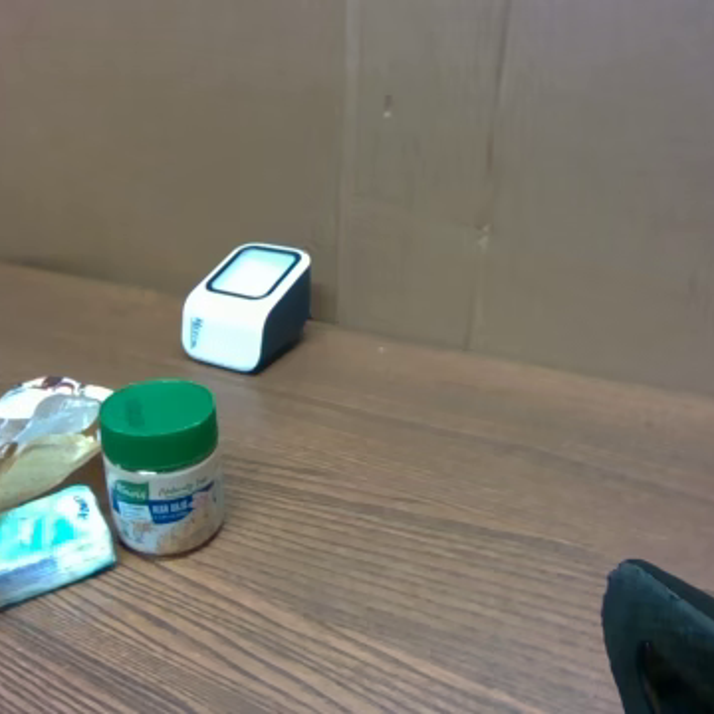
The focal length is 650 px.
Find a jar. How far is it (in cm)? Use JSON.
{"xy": [159, 433], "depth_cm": 34.1}
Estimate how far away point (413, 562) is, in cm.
37.1
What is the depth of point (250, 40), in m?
0.65
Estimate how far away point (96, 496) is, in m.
0.41
